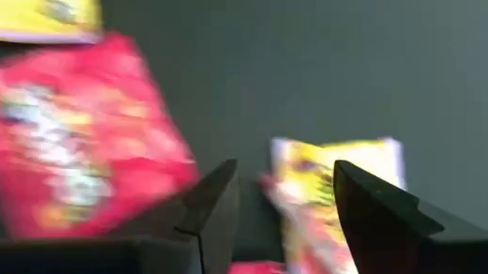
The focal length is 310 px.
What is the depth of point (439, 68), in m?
0.217
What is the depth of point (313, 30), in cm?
19.2
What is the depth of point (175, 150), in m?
0.148
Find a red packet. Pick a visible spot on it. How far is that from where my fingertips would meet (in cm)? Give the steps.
Where the fingertips would meet: pixel (288, 173), depth ≈ 10.9 cm
Red packet: pixel (68, 147), depth ≈ 13.4 cm
Forward = object depth - fingertip depth = 13.4 - 10.9 = 2.5 cm
Right of the fingertips ≈ -9.5 cm
Down from the fingertips ≈ -0.7 cm
Distance = √(forward² + right² + down²) = √(2.5² + (-9.5)² + (-0.7)²) = 9.8 cm
